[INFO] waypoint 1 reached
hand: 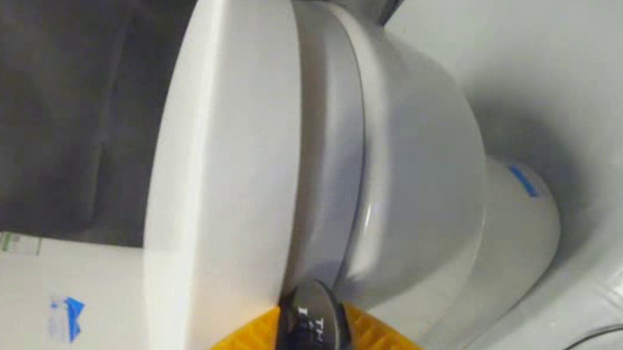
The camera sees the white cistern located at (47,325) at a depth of 0.374 m.
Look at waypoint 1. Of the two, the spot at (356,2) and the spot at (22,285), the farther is the spot at (356,2).
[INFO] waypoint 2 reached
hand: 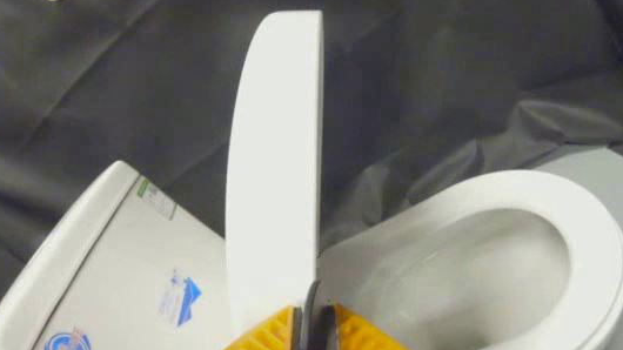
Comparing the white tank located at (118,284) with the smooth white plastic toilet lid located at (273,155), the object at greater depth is the white tank.
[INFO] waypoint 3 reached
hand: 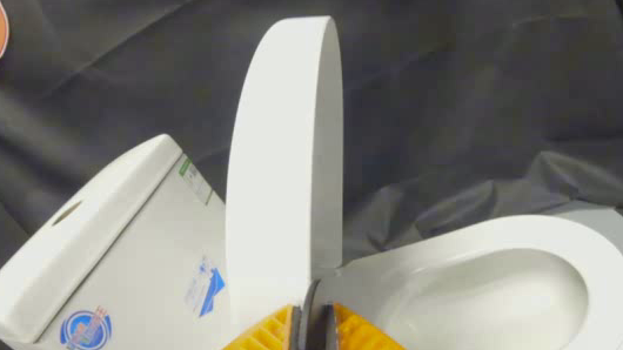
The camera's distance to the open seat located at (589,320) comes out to 0.295 m.
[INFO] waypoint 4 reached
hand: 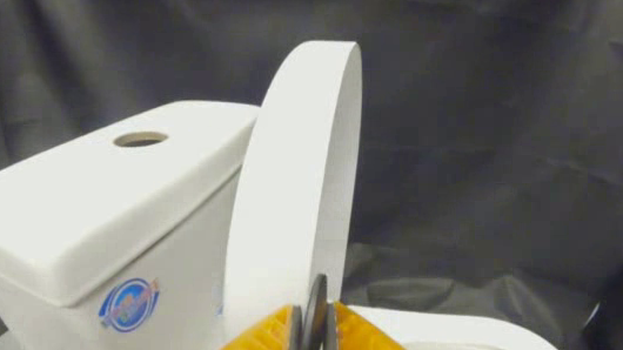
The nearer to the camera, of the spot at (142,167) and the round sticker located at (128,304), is the round sticker located at (128,304).
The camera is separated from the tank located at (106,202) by 0.197 m.
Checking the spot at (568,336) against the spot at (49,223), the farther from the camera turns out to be the spot at (568,336).
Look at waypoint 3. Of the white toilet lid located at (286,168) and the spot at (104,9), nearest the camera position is the white toilet lid located at (286,168).
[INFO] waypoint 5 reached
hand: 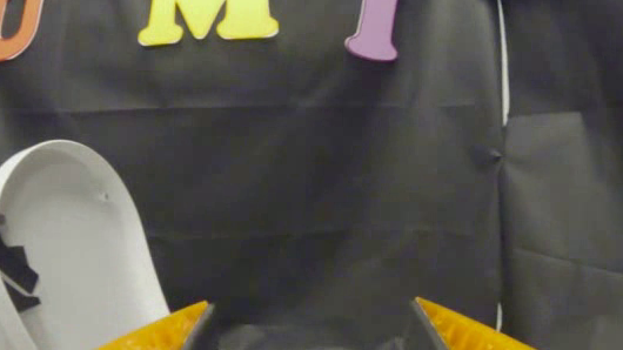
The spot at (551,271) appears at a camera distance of 0.778 m.
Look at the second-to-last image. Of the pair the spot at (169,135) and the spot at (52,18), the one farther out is the spot at (52,18).
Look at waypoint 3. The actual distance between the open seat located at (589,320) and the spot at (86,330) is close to 0.492 m.
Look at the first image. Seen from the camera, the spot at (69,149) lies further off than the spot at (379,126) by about 0.697 m.
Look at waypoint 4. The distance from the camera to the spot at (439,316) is 0.501 m.
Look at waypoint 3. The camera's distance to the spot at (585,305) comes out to 0.332 m.
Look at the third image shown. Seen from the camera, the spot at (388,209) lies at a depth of 1.168 m.
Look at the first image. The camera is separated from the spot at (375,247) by 0.153 m.
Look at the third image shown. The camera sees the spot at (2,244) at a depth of 1.033 m.
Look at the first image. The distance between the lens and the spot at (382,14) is 0.878 m.
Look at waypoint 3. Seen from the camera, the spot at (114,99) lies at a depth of 0.885 m.
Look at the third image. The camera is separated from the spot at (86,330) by 0.253 m.
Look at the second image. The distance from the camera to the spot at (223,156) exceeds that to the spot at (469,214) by 0.558 m.
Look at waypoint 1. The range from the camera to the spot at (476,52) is 0.594 m.
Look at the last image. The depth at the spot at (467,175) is 1.039 m.
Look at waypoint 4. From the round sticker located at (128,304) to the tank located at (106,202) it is 0.073 m.
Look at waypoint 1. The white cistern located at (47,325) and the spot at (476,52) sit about 0.838 m from each other.
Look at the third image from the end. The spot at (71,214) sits 0.353 m from the camera.
